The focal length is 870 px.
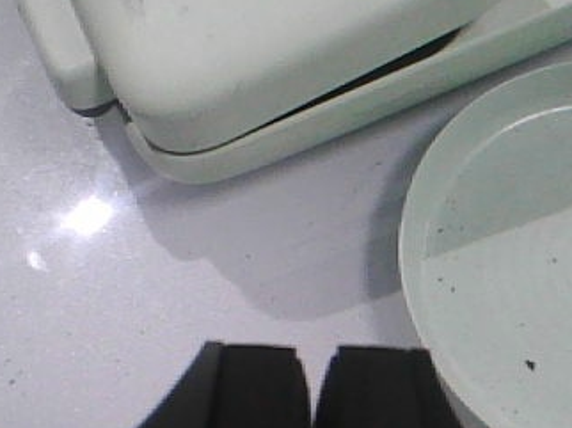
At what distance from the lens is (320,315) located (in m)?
0.37

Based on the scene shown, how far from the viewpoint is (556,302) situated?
355mm

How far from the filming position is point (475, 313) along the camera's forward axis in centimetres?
35.6

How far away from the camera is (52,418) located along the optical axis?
0.36 metres

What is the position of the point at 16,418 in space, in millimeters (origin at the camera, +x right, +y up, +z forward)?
(-109, -83, 359)

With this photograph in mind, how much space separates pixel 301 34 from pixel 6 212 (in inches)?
6.81

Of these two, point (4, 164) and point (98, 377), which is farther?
point (4, 164)

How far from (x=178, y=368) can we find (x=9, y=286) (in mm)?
85

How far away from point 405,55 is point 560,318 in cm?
12.4

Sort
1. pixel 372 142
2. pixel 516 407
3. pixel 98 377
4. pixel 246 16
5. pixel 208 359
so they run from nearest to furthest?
pixel 208 359
pixel 246 16
pixel 516 407
pixel 98 377
pixel 372 142

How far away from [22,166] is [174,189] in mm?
74

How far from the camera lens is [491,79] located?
15.95 inches

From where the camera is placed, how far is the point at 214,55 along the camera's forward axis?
0.31 m

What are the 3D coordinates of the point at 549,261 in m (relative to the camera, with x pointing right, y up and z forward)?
(0.111, -0.020, 0.363)

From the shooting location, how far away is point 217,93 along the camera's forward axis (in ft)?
1.01

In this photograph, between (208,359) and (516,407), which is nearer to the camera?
(208,359)

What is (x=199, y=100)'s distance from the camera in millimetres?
309

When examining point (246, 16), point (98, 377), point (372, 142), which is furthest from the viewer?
point (372, 142)

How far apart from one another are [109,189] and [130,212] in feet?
0.05

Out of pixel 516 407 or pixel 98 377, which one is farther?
pixel 98 377

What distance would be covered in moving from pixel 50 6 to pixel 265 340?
0.523 feet

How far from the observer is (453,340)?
1.155ft

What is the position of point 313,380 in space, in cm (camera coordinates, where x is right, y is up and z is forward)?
(1.1, -6.9, 35.9)
